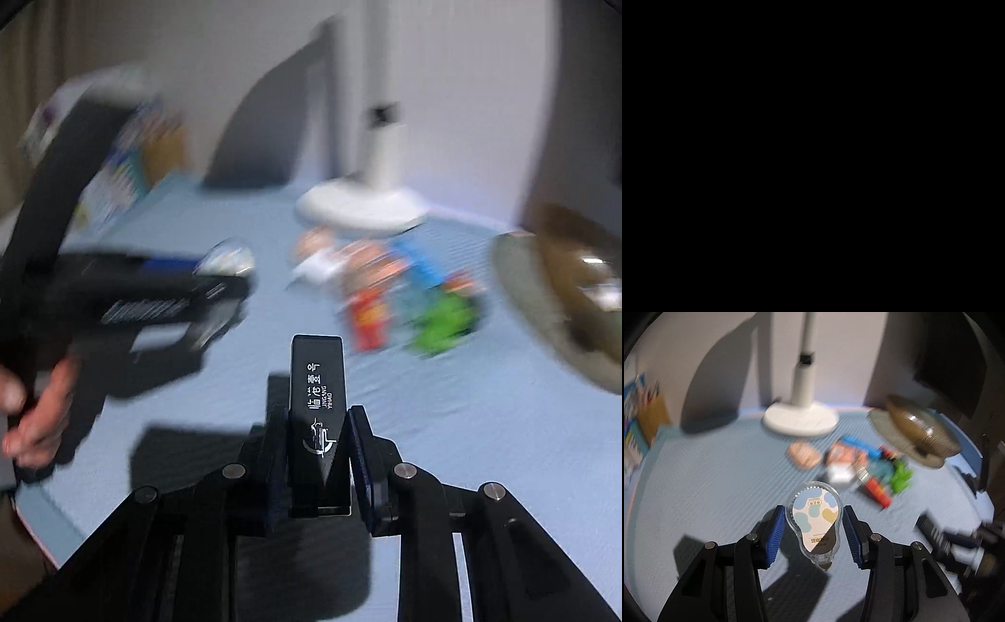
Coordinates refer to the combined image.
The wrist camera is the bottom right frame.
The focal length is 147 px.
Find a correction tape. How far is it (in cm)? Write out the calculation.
Pixel: (814, 522)
Edges: (788, 522), (840, 526)
Span in the image = sqrt((840 - 788)**2 + (526 - 522)**2) = 52 px
Real span ~ 4.0 cm
Depth = focal length * real span / span in the image = 147 * 4.0 / 52 = 11.3 cm
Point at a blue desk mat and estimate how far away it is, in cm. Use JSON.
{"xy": [707, 479], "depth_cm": 16.9}
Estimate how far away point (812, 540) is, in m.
0.099
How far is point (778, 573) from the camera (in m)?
0.113
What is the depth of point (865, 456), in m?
0.214
